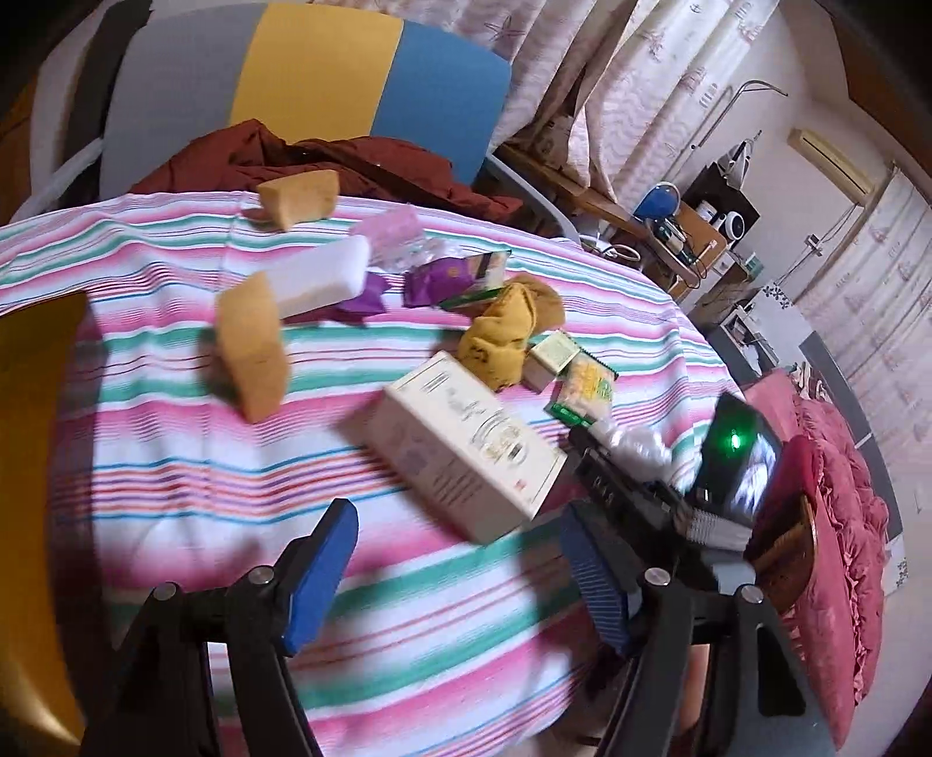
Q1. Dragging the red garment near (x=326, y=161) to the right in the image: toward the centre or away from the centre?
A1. toward the centre

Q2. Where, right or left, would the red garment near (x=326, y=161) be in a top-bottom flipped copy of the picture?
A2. left

